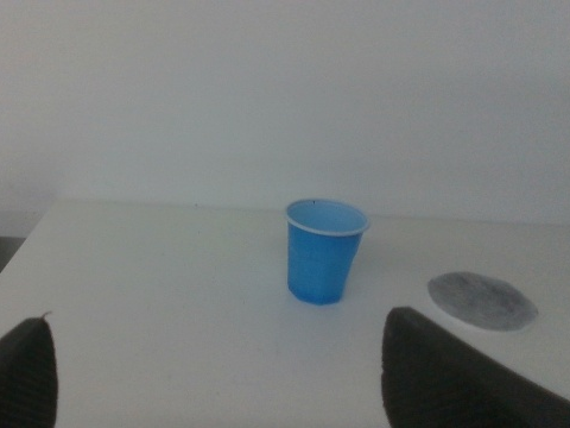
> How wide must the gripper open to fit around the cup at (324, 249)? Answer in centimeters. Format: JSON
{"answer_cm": 5.8}
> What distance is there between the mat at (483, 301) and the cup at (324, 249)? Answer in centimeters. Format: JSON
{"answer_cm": 15.9}
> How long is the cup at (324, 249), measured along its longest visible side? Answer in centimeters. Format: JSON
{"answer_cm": 9.6}
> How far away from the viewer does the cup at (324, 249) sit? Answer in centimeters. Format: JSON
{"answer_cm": 44.1}
